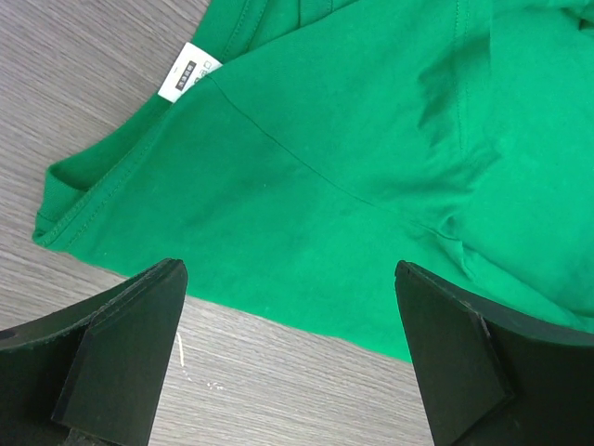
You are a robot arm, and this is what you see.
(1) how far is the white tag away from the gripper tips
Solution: About 12.0cm
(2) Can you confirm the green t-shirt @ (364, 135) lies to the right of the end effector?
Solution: Yep
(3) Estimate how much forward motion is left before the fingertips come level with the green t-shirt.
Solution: About 10.9cm
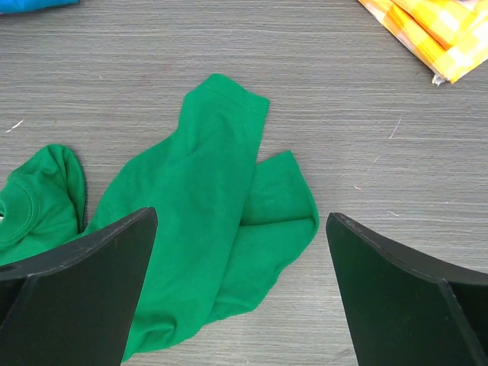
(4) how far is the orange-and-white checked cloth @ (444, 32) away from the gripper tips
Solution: About 32.3cm
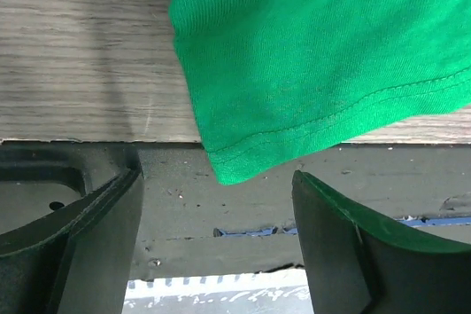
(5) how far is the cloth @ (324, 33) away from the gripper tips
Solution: About 7.2cm
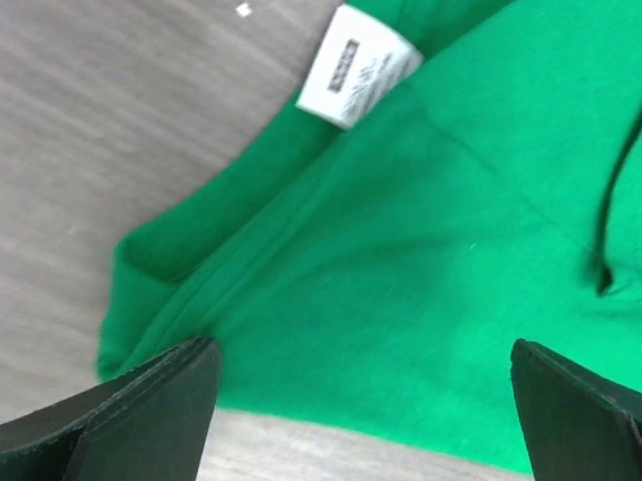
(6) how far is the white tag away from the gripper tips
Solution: About 8.6cm
